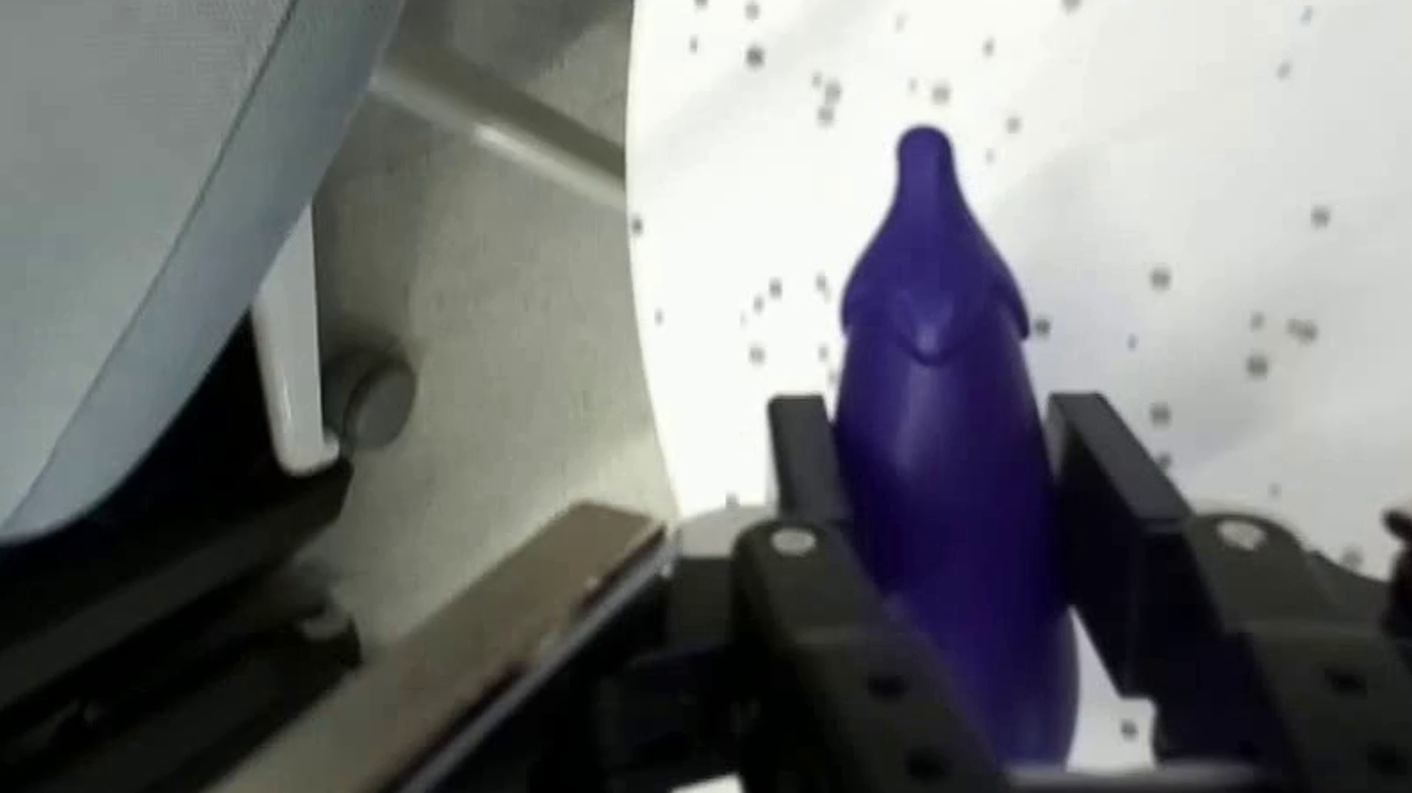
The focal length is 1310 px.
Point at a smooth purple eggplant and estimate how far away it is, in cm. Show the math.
Position in the image: (945, 474)
Edge pixels: (840, 468), (1044, 436)
Span in the image = sqrt((1044 - 840)^2 + (468 - 436)^2) = 206 px
True span: about 2.4 cm
Distance = focal length * true span / span in the image = 1310 * 2.4 / 206 = 15.3 cm
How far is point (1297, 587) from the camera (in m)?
0.121
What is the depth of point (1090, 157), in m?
0.205
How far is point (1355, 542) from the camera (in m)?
0.205
